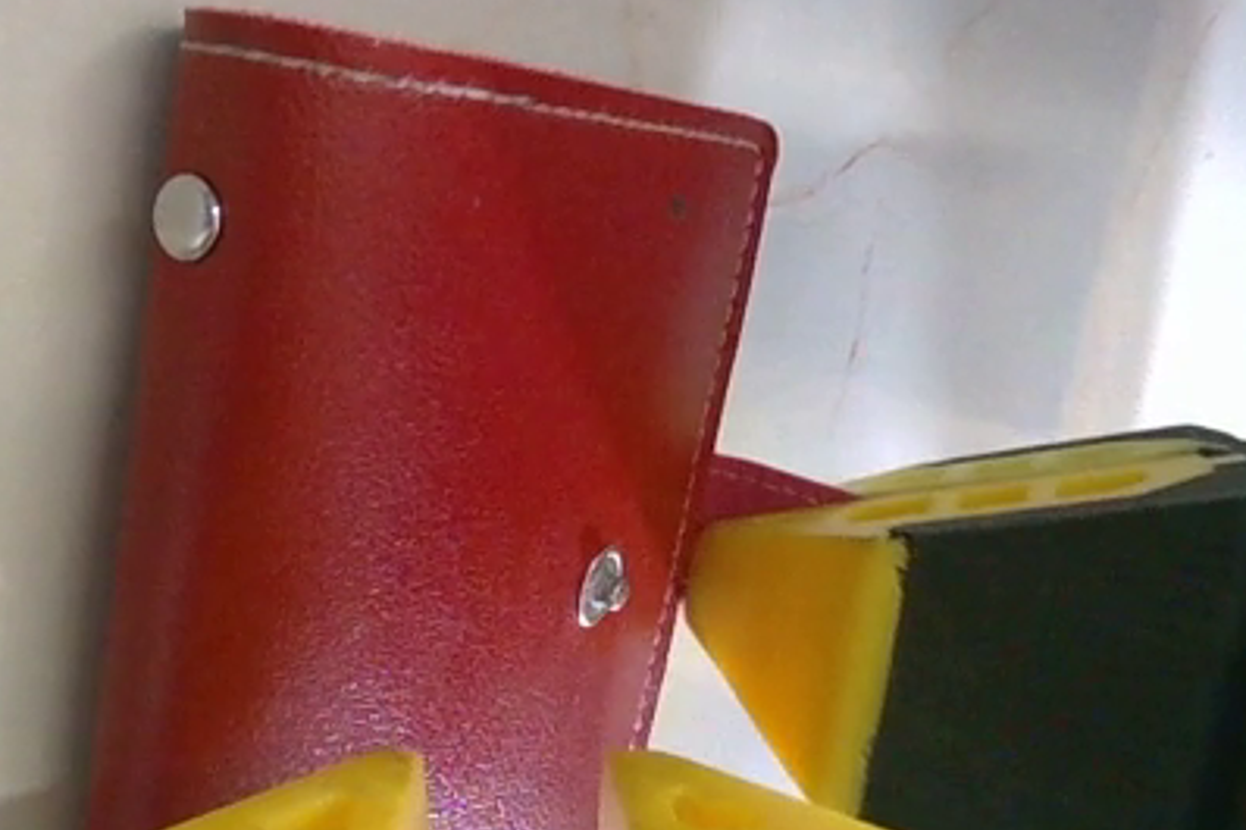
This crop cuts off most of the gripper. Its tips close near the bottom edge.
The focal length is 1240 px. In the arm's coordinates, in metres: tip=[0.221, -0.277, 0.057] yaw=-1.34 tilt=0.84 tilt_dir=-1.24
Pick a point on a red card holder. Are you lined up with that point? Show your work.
Red card holder: pixel (433, 371)
Going straight down, the gripper lands at: (317, 690)
Offset right in the image ≈ 0.015 m
Offset up in the image ≈ 0.025 m
Image right, in the arm's axes = (cos(yaw), sin(yaw)) = (cos(-1.34), sin(-1.34)) = (0.229, -0.973)
Image up, in the arm's axes = (-sin(yaw), cos(yaw)) = (0.973, 0.229)
Move = offset right × image right + offset up × image up = 0.015 × (0.229, -0.973) + 0.025 × (0.973, 0.229) = (0.028, -0.009) m
Target = tip + move = (0.221, -0.277) + (0.028, -0.009) = (0.249, -0.286) m
Length of the move = √(0.028² + (-0.009)²) = 0.029 m
Lined up (within 0.02 m)? 0.029 ≥ 0.02, so no
